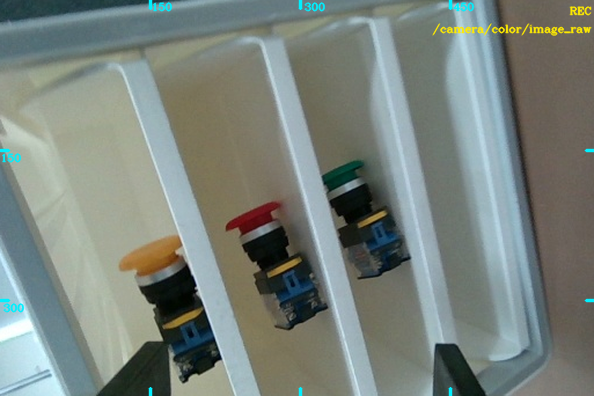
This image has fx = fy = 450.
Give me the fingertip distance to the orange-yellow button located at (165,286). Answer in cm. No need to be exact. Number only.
12
